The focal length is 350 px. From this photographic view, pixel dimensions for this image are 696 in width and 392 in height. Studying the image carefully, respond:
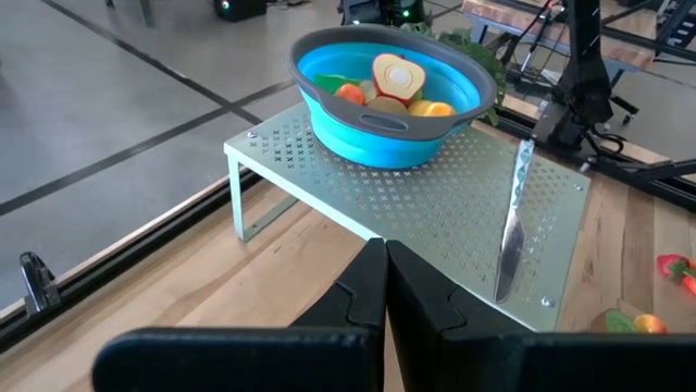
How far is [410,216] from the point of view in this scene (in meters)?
0.303

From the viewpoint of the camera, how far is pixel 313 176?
0.324m

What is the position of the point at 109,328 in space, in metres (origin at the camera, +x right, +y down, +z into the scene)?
(-0.240, 0.128, 0.347)

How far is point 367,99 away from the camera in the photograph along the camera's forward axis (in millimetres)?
349

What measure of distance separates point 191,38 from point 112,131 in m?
1.359

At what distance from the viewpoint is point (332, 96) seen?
0.265m

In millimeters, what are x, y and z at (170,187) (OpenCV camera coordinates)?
(-846, -53, 1649)

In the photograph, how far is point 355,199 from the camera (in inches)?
12.16

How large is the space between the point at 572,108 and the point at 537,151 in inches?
3.85

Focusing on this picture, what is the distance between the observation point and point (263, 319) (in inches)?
14.85

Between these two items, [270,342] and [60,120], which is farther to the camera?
[60,120]

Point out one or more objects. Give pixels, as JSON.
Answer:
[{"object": "blue bowl", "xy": [386, 103]}]

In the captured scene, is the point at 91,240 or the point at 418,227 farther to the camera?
the point at 91,240

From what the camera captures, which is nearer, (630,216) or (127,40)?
(630,216)

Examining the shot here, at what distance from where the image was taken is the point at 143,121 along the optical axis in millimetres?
2001

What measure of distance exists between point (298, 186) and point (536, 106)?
749mm

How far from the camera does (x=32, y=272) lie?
342mm

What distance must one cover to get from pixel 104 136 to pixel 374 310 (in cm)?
225.4
